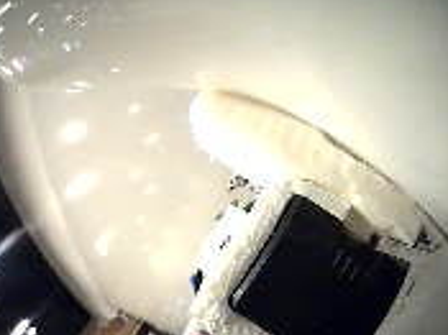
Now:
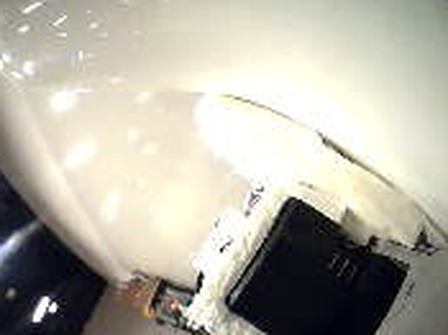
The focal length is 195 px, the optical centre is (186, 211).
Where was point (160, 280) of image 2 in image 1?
[142, 322]
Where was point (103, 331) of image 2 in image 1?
out of view
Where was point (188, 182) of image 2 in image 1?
[171, 232]
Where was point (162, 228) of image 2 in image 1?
[145, 272]
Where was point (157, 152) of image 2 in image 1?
[144, 199]
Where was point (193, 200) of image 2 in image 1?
[175, 249]
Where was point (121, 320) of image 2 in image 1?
out of view
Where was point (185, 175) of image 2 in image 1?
[168, 224]
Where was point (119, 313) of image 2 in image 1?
out of view
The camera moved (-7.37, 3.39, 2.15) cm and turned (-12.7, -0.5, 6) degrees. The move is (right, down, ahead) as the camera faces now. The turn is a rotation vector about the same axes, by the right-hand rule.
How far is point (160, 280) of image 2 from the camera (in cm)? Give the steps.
Same point in image 1: (142, 322)
Lens distortion: too large to triangulate
Depth by eye: about 253.8 cm
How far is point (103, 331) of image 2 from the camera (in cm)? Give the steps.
Same point in image 1: out of view, so can't triangulate
Depth by eye: about 555.8 cm
